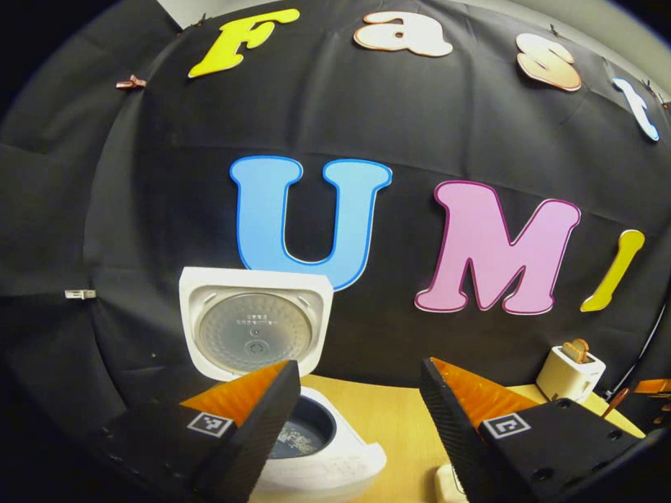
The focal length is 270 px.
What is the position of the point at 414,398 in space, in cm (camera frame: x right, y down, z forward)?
(20.2, 45.9, 58.4)

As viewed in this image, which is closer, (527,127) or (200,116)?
(527,127)

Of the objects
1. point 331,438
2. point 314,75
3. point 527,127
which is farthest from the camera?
point 314,75

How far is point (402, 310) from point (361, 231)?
0.688ft

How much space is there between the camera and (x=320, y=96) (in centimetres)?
46.0

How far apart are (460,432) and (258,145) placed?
0.58m

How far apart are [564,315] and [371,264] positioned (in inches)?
20.95

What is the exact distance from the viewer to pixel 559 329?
47.1cm

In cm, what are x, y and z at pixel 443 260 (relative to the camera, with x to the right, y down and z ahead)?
(21.2, 2.1, 48.0)

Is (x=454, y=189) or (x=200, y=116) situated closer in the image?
(x=454, y=189)

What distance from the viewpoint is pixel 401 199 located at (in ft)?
1.55

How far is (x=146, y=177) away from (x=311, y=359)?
0.67m

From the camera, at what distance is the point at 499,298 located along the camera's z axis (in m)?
0.47

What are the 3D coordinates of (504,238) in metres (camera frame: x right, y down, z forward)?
(0.332, -0.028, 0.438)

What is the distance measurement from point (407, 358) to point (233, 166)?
0.65m

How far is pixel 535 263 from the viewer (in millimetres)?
434

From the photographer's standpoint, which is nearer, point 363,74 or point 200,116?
point 363,74

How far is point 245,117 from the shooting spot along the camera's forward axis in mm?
492

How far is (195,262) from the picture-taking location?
579 millimetres

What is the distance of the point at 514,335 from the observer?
503 millimetres

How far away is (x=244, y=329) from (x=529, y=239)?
569mm

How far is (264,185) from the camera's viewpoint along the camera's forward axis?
0.51m

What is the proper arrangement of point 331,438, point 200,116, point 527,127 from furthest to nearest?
point 200,116 → point 527,127 → point 331,438
